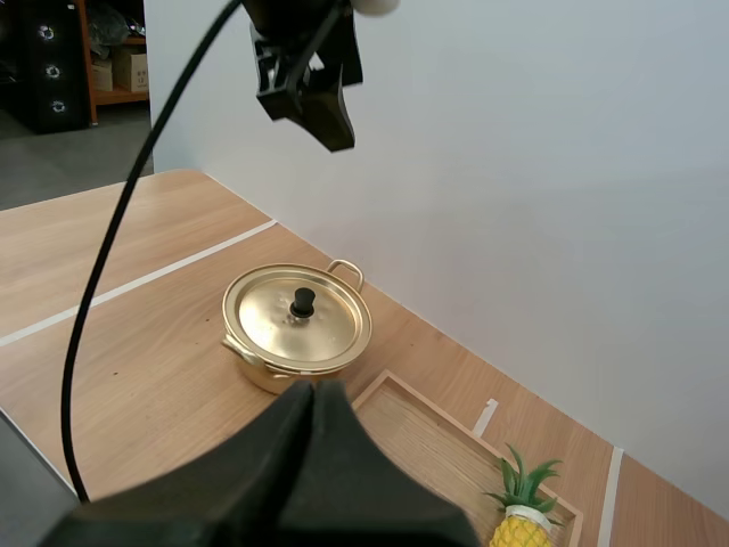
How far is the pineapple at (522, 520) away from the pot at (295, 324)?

11.6 in

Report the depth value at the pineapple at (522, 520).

15.7 in

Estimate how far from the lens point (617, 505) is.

19.8 in

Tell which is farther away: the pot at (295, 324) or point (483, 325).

point (483, 325)

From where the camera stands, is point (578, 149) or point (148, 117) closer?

point (578, 149)

